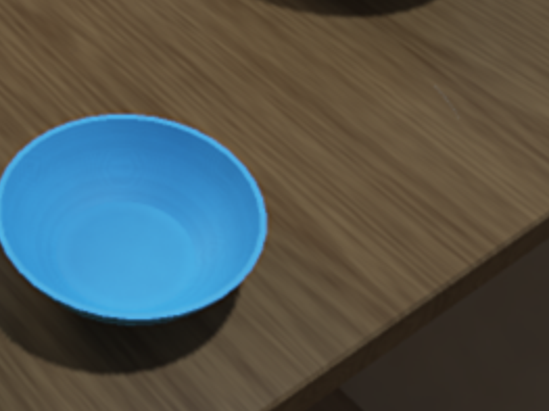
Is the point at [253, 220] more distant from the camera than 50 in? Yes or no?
no
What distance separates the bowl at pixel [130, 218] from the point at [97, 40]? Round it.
~6 in
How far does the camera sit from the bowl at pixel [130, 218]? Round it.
Close to 24 in.
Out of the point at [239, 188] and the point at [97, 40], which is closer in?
The point at [239, 188] is nearer the lens.
